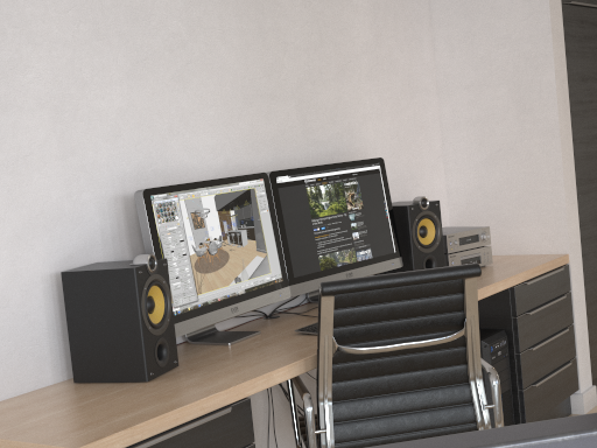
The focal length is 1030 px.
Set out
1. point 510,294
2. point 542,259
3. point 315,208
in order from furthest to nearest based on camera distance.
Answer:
point 542,259 > point 510,294 > point 315,208

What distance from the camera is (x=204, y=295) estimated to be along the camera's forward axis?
130 inches

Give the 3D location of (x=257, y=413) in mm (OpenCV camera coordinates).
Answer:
(-151, 693, 3789)

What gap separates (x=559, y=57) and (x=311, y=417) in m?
2.50

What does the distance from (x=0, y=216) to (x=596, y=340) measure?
10.3ft

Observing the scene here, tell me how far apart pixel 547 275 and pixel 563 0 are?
4.30 ft

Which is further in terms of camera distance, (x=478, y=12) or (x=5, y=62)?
(x=478, y=12)

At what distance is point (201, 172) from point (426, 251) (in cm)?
118

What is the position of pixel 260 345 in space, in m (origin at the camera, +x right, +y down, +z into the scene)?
(-0.12, 0.39, 3.28)

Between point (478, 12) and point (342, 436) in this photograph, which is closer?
point (342, 436)

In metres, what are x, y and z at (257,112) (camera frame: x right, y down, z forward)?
(-0.15, -0.42, 3.85)

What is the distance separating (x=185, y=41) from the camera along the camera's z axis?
140 inches

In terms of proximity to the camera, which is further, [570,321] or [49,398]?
[570,321]

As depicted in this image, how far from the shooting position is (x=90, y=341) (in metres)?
2.96

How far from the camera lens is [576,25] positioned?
4.93 metres

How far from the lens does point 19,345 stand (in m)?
2.93

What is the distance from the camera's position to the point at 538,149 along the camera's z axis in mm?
4763

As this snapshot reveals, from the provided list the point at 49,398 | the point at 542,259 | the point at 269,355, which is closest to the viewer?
the point at 49,398

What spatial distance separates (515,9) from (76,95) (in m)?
2.40

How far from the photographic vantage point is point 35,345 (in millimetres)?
2972

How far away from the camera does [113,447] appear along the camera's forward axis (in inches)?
94.3

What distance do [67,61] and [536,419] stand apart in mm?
2499

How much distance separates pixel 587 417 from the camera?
946 mm
